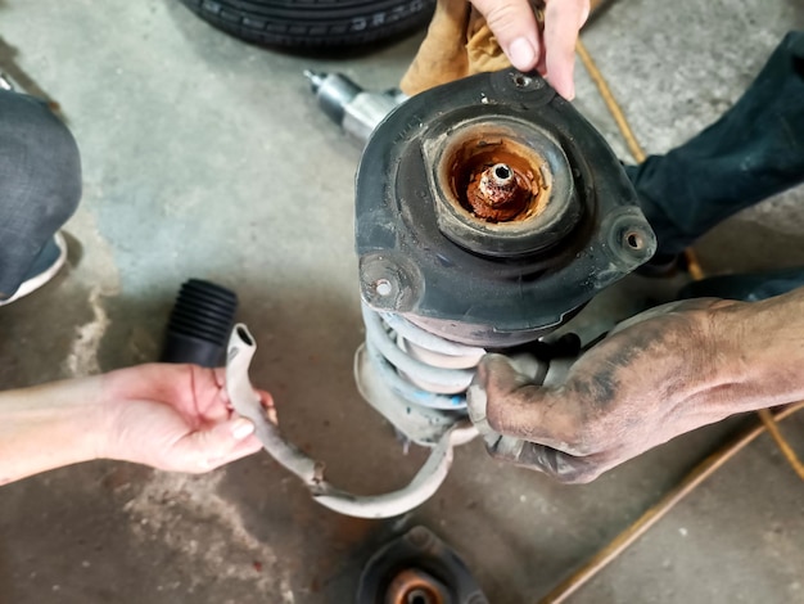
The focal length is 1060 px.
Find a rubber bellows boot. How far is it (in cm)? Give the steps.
Pixel: (199, 324)
Edges: (185, 361), (215, 284)
Apparent span = √((215 − 185)² + (361 − 284)²) = 83 px
Physical span ≈ 9.0 cm
Distance from the camera = focal length × physical span / apparent span = 1060 × 9.0 / 83 = 114.9 cm
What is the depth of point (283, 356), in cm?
121.5
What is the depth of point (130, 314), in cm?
121.7
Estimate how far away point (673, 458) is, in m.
1.215
